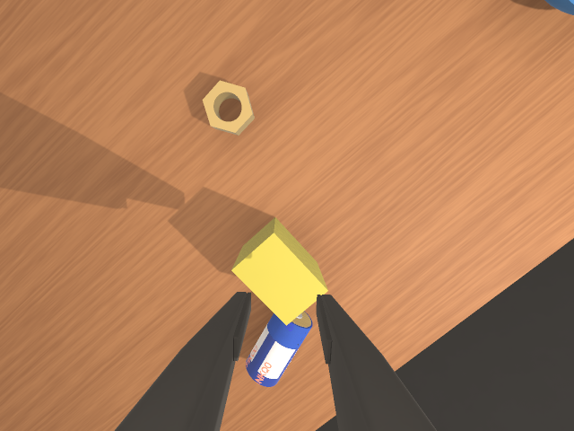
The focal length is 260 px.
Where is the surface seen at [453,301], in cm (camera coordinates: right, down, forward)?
(15.4, 7.9, 24.0)

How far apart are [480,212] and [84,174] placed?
333 mm

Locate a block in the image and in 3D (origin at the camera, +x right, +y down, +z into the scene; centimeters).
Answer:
(280, 271), at (-0.4, 3.7, 17.3)

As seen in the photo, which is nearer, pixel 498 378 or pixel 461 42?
pixel 461 42

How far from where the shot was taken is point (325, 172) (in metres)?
0.216

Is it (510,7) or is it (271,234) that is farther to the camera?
(510,7)

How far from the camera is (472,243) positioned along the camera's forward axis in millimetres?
231

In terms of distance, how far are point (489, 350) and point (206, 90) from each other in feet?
2.294

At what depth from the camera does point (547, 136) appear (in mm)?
215

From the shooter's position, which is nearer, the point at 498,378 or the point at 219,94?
the point at 219,94

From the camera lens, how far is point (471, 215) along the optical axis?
22.6 centimetres

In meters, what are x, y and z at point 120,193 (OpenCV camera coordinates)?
(-0.137, -0.018, 0.214)

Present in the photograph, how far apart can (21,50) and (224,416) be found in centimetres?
35.3

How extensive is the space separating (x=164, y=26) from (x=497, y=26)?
0.252 metres

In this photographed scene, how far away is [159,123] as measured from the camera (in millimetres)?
205

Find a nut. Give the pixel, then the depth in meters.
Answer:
(216, 101), 0.192 meters

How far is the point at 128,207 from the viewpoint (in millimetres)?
217

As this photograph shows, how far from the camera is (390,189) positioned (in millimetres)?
220

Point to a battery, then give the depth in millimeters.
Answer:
[276, 348], 208 millimeters

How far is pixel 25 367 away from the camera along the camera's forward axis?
24.1 centimetres
